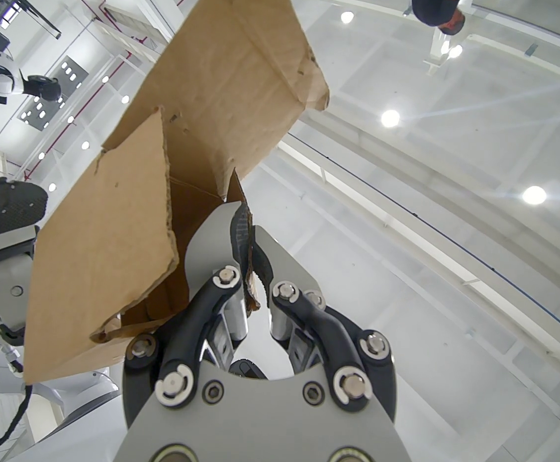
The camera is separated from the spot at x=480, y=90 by 398cm.
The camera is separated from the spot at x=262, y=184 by 637cm.
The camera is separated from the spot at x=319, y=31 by 500cm.
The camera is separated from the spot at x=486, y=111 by 407cm.
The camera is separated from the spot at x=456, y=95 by 424cm.
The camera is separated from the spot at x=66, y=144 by 617cm.
